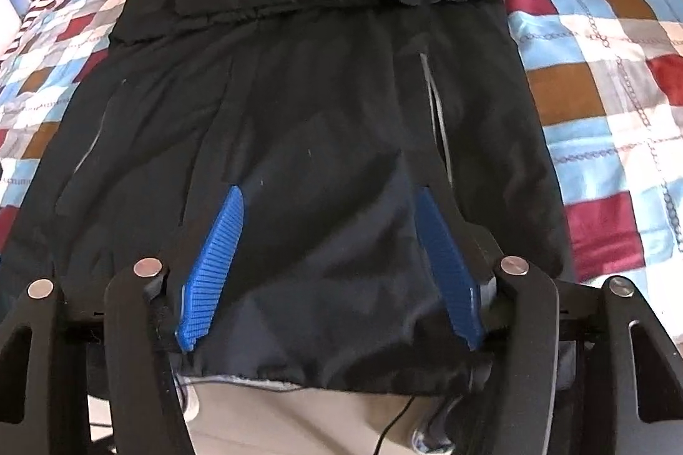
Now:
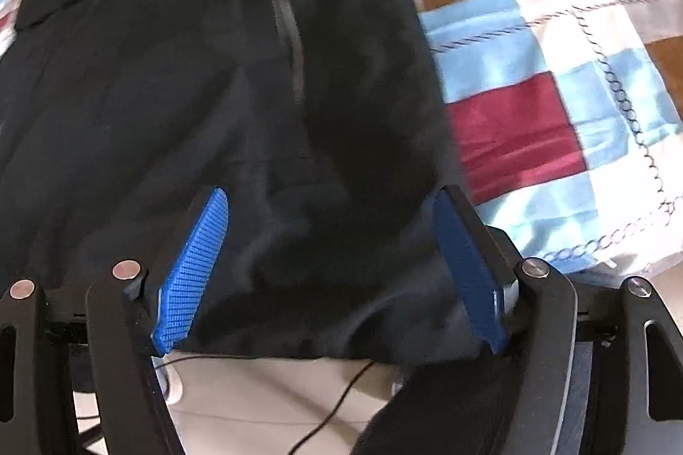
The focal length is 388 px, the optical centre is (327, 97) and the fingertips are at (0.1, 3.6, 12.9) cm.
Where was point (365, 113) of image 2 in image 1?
[511, 212]
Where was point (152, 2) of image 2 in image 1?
[290, 62]
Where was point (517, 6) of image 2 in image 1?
[610, 133]
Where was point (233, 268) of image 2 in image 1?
[400, 322]
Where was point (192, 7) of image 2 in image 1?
[340, 82]
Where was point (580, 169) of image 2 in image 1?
[640, 265]
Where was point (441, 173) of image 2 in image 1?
[565, 264]
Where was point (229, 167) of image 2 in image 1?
[400, 241]
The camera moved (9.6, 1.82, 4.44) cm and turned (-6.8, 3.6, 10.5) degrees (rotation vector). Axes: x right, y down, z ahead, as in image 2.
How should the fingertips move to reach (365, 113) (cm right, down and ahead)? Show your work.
Same point in image 1: (511, 212)
Lens distortion: too large to triangulate
Depth by eye ≈ 19.5 cm
Right of the camera = (x − centre x) × depth ÷ focal length = (365 − 327) × 19.5 ÷ 388 = 1.9 cm
Down from the camera = (y − centre y) × depth ÷ focal length = (113 − 97) × 19.5 ÷ 388 = 0.8 cm
Offset = (right, down, depth) − fingertips = (1.9, 0.8, 19.5) − (0.1, 3.6, 12.9) = (1.8, -2.8, 6.6) cm
Between the fingers? no
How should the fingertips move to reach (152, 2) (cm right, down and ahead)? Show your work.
Same point in image 1: (290, 62)
Lens distortion: too large to triangulate
Depth by eye ≈ 30.0 cm
Right of the camera ≈ -15.0 cm
Down from the camera ≈ -8.1 cm
Offset = (right, down, depth) − fingertips = (-15.0, -8.1, 30.0) − (0.1, 3.6, 12.9) = (-15.1, -11.7, 17.1) cm
Between the fingers? no
